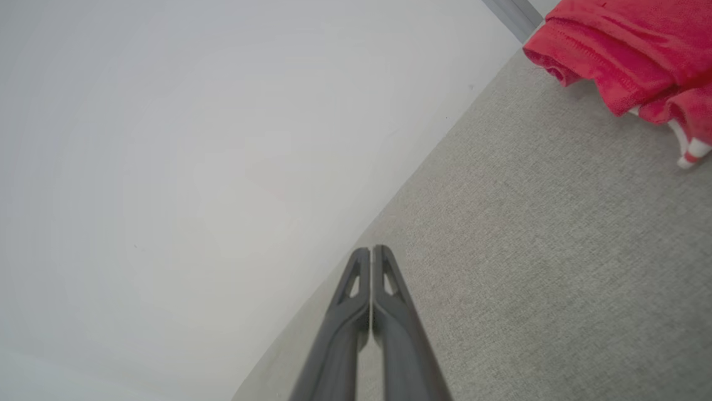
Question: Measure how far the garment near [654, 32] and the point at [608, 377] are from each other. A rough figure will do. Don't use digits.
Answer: eighteen centimetres

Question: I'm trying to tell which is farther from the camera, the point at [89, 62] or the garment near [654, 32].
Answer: the point at [89, 62]

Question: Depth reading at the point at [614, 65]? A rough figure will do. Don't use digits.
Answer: seventeen centimetres

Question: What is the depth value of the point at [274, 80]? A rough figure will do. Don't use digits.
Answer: fifty-four centimetres

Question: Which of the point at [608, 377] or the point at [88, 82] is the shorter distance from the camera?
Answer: the point at [608, 377]

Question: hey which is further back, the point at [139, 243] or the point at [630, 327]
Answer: the point at [139, 243]

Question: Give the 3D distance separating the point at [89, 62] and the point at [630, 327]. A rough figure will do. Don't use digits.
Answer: seventy-one centimetres

